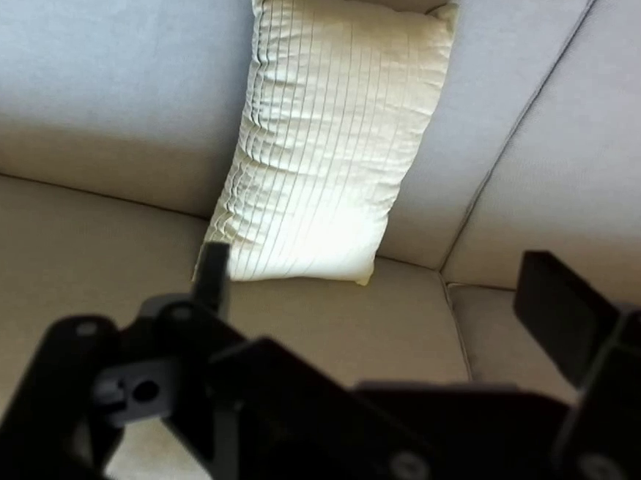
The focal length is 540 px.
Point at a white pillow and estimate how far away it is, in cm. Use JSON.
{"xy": [348, 69], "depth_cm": 64.9}
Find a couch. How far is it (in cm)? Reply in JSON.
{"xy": [19, 82], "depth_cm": 75.8}
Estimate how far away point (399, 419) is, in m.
0.09
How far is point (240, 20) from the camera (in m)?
0.72
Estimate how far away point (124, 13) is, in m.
0.71
